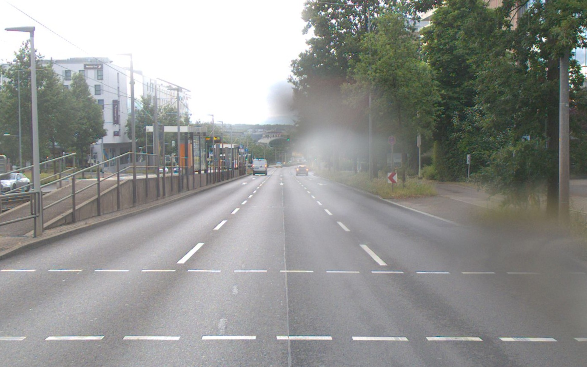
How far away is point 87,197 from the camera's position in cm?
1986

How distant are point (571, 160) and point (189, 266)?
25.9 feet

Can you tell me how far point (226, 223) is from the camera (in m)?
18.8

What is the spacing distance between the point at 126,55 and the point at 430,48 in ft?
102

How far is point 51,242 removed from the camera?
541 inches

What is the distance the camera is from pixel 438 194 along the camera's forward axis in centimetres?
3579

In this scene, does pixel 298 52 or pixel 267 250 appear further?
pixel 298 52

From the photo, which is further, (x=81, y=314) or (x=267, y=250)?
(x=267, y=250)

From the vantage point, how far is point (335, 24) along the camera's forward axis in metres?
43.3

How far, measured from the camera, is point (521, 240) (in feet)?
46.2

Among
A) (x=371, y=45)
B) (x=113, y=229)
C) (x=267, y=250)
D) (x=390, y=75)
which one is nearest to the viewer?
(x=267, y=250)

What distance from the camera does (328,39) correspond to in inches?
1701

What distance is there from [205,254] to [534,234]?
6.94 meters

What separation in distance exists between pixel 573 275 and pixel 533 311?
2922mm

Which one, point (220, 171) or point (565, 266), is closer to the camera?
point (565, 266)

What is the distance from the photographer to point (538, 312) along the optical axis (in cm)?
761

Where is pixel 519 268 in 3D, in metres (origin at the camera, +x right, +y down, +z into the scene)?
(3.56, 1.28, 10.85)

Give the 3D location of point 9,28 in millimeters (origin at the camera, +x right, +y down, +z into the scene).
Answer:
(-5823, -3033, 14029)

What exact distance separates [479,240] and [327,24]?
30.2 m

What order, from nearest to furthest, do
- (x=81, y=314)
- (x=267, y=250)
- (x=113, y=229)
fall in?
(x=81, y=314), (x=267, y=250), (x=113, y=229)

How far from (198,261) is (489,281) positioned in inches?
180

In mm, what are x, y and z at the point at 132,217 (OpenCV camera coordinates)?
(-4887, 975, 20858)

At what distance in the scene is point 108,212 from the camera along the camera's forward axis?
20784 mm
